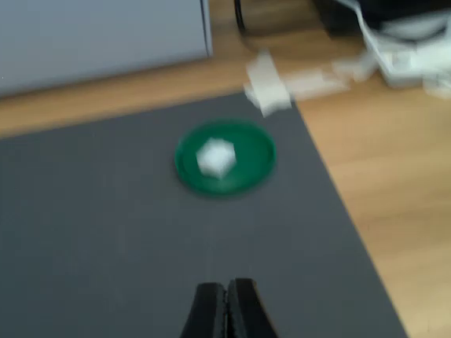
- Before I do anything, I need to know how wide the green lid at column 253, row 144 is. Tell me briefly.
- Probably around 3.6 in.
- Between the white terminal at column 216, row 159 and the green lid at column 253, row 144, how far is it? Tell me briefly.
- Around 1.7 in, point to point.
